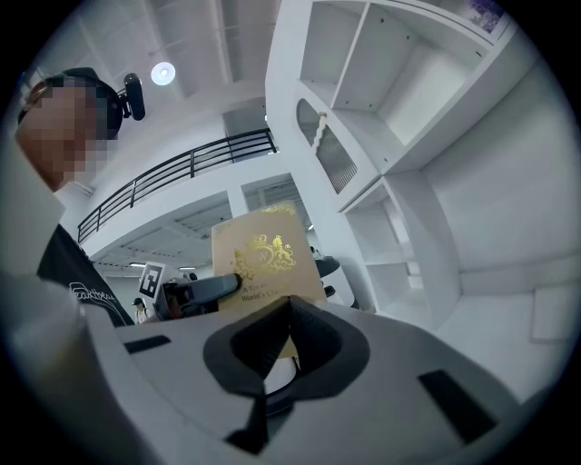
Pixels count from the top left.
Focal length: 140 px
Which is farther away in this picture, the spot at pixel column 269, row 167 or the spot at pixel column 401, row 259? the spot at pixel column 269, row 167
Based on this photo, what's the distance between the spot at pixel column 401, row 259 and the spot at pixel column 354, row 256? roughly 71.8cm
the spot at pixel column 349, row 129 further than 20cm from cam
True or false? true
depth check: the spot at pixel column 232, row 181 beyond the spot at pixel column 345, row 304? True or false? true
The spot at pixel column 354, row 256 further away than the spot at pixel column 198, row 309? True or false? true
